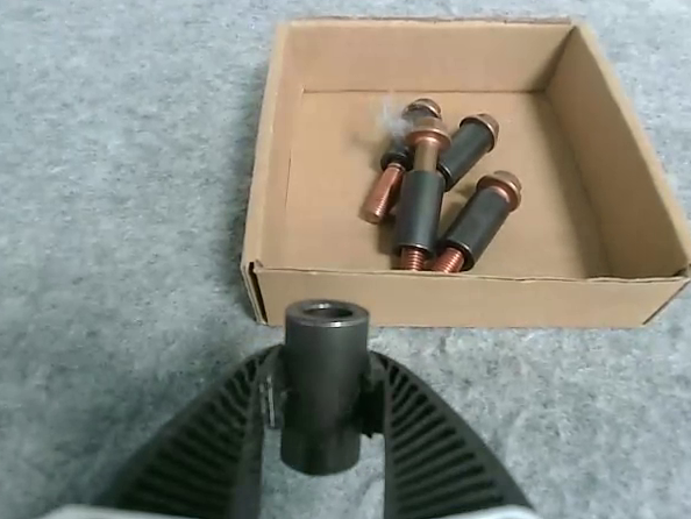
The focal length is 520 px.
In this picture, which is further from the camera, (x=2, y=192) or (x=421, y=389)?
(x=2, y=192)

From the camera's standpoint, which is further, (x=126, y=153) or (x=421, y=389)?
(x=126, y=153)

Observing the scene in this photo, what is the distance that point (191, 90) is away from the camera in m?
0.30

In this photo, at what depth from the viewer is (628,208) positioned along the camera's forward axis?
0.717ft

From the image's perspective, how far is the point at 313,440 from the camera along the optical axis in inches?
4.55

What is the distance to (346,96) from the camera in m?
0.29

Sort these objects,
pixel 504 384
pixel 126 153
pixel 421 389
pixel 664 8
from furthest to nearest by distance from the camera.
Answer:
1. pixel 664 8
2. pixel 126 153
3. pixel 504 384
4. pixel 421 389

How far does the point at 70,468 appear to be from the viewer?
0.569 ft

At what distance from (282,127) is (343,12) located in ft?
0.52

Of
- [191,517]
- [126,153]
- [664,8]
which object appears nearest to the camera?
[191,517]

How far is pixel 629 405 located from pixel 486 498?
0.446ft

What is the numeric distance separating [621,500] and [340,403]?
114 millimetres

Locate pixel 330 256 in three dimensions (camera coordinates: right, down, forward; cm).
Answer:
(-0.6, -0.1, 22.6)

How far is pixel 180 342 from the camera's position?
0.20 meters

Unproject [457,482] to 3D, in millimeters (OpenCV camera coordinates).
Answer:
(18, 36, 84)

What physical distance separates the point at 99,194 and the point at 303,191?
95 millimetres

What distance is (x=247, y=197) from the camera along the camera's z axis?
24.9cm

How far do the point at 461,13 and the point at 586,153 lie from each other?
156mm

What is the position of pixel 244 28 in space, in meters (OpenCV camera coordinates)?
(-0.065, -0.148, 0.340)

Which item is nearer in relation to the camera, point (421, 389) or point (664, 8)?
point (421, 389)

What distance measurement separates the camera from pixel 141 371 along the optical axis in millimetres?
194

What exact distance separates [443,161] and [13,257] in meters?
0.19

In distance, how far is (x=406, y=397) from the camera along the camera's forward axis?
4.30 inches
